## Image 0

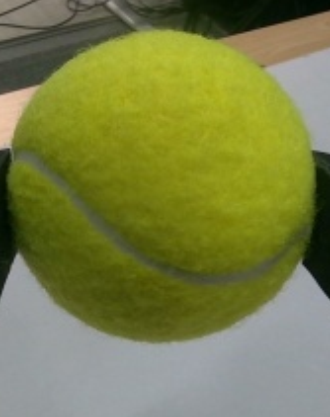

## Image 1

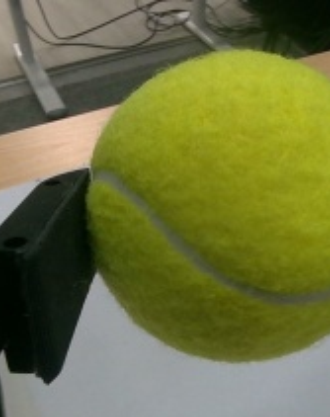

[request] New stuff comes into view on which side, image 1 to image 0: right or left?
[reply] right
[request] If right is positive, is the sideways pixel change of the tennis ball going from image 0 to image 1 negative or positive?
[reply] positive
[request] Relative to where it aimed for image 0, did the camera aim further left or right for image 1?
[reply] left
